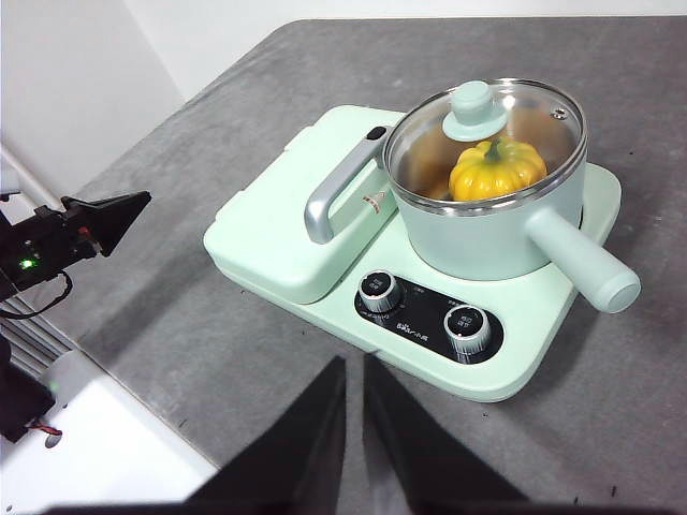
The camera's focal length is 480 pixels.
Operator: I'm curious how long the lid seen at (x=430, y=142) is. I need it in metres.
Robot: That's around 0.153m.
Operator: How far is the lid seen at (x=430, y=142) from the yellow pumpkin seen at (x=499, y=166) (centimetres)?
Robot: That's roughly 6.6cm.
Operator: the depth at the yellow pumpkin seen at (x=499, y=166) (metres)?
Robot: The camera is 0.412m from the yellow pumpkin seen at (x=499, y=166).
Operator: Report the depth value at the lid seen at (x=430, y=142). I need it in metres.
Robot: Close to 0.438m.
